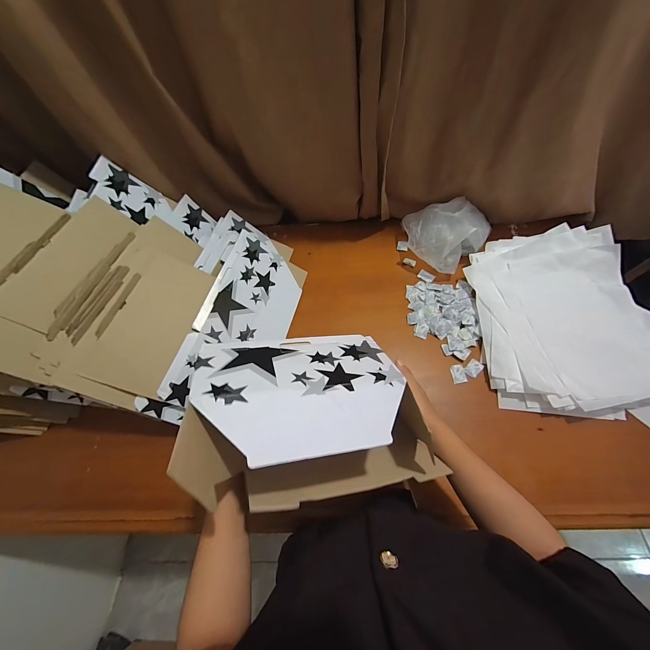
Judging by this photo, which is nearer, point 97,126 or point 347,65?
point 347,65

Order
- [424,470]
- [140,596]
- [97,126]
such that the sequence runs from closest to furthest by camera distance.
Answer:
[424,470], [97,126], [140,596]

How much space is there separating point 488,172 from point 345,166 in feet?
1.06

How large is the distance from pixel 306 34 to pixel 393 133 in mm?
225

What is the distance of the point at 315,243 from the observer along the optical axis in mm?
823

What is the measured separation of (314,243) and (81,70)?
1.817 ft

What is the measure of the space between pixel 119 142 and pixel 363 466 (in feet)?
2.49

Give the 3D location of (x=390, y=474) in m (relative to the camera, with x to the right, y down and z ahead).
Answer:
(0.090, 0.207, 0.382)

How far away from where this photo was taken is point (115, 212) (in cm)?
57.2

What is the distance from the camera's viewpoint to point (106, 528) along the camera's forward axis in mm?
509

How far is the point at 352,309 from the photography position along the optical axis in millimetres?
703

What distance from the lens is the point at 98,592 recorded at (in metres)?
0.97

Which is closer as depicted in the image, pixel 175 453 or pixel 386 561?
pixel 386 561

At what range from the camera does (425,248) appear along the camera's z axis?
68.1cm

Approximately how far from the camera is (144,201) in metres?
0.62

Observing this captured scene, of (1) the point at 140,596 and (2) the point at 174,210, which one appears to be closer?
(2) the point at 174,210

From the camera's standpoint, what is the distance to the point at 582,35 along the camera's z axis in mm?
394

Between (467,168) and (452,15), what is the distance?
269mm

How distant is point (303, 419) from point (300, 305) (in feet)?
1.42

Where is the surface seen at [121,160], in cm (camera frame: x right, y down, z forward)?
(-43.2, -34.9, 58.5)

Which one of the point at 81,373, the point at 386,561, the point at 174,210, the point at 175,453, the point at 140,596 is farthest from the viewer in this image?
the point at 140,596

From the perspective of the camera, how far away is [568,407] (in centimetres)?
51.9

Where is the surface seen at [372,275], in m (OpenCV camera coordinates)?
(0.129, -0.134, 0.747)
